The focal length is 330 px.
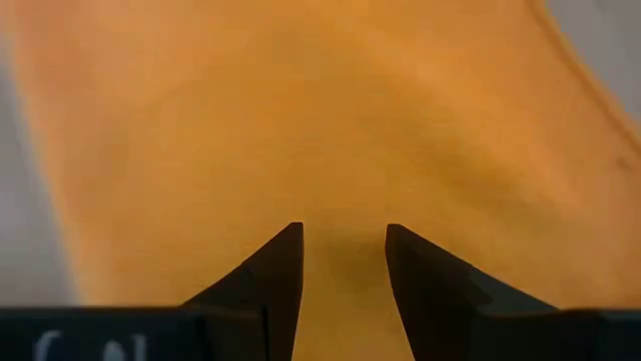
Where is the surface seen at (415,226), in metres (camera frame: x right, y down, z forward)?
(0.035, 0.017, 0.121)

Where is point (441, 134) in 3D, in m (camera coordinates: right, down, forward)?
(0.046, -0.018, 0.125)

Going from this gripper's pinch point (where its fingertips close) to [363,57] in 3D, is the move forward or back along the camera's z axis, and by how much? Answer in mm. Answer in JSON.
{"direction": "forward", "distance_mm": 22}

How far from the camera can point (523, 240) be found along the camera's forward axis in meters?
0.120

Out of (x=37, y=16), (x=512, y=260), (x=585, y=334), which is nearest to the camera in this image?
(x=585, y=334)

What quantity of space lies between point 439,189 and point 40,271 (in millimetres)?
160

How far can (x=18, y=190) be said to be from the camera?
13.4 centimetres

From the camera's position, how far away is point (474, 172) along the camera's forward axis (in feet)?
0.401

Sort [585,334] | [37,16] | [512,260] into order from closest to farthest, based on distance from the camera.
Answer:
[585,334] < [512,260] < [37,16]

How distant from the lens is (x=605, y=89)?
0.126 m

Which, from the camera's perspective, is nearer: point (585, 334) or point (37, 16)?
point (585, 334)

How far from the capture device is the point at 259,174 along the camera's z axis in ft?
0.418

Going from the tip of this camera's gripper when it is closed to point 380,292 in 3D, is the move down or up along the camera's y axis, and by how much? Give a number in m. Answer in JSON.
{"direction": "down", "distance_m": 0.022}

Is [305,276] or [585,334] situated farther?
[305,276]

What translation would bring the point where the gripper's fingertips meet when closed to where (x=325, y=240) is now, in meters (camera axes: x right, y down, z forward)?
(-0.009, 0.004, 0.013)

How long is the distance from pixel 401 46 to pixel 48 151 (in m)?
0.153

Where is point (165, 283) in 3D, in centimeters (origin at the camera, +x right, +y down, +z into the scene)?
(-6.0, 4.0, 12.5)

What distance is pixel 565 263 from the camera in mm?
119

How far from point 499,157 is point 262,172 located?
0.090 meters

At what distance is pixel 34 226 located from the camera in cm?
13.2

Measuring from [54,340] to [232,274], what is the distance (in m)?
0.035

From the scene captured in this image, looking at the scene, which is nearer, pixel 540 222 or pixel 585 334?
pixel 585 334

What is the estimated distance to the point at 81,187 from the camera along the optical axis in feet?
0.435

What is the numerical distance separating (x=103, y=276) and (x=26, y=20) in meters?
0.119

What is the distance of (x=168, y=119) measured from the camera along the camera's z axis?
0.438 feet

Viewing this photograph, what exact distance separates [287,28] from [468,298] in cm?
12.1

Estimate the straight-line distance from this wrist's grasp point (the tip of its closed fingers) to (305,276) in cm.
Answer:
2.6
